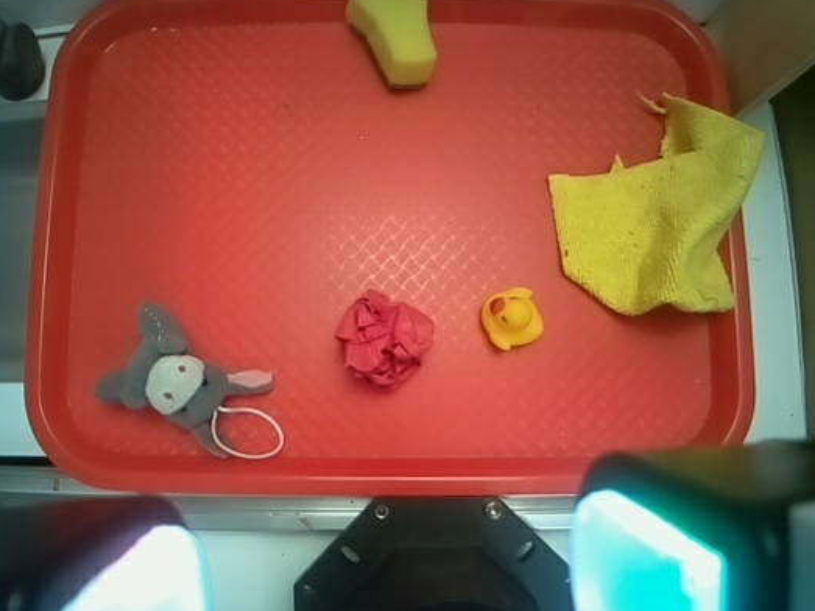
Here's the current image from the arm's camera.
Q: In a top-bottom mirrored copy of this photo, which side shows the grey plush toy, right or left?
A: left
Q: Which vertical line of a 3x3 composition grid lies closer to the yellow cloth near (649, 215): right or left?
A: right
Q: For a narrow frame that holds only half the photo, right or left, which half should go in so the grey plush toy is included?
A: left
